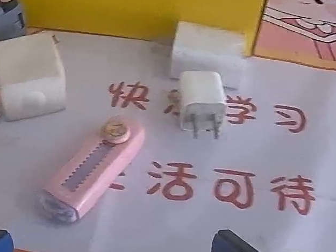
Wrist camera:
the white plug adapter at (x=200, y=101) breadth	0.028 meters
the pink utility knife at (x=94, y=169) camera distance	0.215 meters
